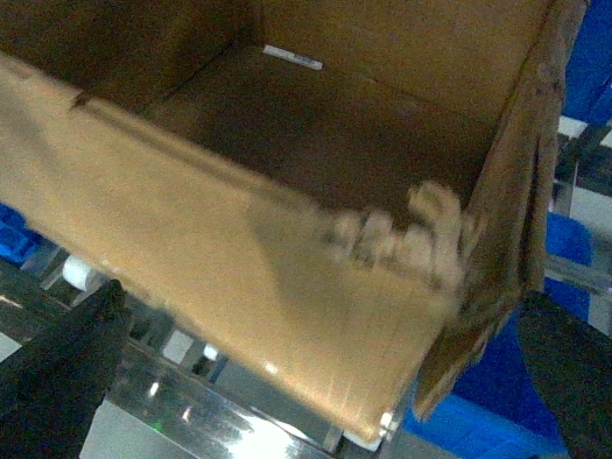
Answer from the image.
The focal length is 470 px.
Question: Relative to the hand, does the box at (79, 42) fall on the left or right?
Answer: left

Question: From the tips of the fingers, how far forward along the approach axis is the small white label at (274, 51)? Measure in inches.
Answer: 17 inches

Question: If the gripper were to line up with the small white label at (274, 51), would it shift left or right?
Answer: left

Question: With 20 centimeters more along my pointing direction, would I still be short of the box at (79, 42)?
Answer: yes

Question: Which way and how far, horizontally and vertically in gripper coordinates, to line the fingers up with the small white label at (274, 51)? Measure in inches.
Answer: left by 1 inch, then down by 2 inches

